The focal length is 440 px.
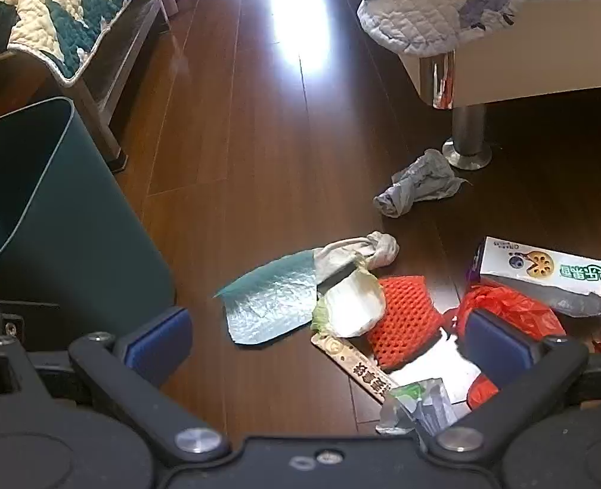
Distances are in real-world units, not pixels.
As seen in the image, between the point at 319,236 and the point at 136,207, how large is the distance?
0.318 meters

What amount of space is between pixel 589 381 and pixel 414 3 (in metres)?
0.376

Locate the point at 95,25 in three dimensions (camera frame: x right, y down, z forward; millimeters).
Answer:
(-369, -372, 644)

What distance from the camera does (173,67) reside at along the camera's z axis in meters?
0.943

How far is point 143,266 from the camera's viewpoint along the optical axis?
1.594ft

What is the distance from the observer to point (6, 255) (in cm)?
27.2

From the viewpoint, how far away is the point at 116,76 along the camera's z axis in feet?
2.510

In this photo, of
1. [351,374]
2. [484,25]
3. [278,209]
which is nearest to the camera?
[484,25]

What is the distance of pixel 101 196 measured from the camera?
0.399 m

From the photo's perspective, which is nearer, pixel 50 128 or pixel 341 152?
pixel 50 128

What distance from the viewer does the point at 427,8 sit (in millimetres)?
350

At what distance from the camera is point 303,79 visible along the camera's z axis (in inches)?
31.55

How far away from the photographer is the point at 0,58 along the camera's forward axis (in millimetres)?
517

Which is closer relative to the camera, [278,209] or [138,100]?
[278,209]

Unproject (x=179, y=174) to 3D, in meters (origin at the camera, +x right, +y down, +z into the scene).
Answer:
(-0.205, -0.115, 0.716)

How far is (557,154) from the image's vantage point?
0.568 metres

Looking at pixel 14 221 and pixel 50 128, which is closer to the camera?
pixel 50 128

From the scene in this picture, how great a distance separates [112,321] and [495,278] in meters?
0.402

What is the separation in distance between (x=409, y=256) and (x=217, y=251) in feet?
0.855

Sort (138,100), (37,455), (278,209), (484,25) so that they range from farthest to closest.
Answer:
(138,100) → (278,209) → (484,25) → (37,455)

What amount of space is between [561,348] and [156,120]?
861mm

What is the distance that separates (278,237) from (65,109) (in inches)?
12.74

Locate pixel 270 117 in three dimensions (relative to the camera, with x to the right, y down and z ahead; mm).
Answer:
(-55, -221, 750)
